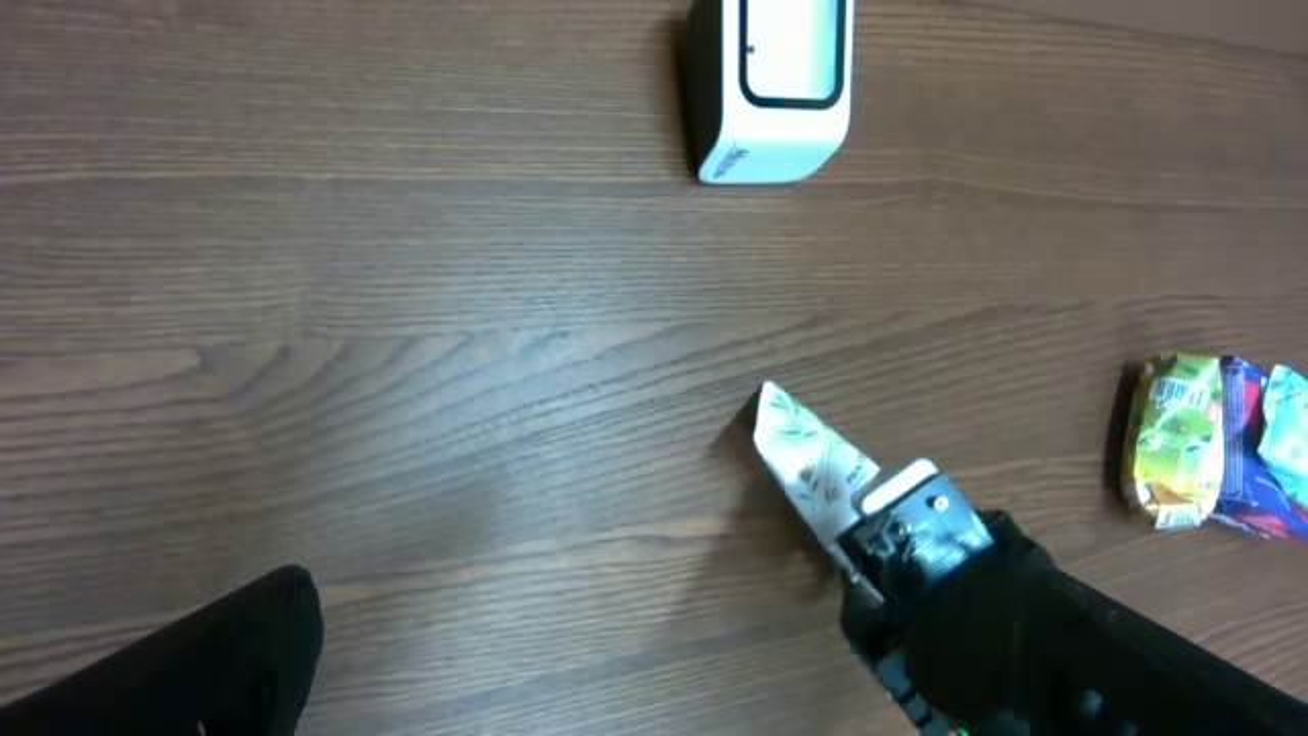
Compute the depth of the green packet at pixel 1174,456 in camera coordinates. 19.9 in
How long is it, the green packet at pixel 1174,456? 5.4 in
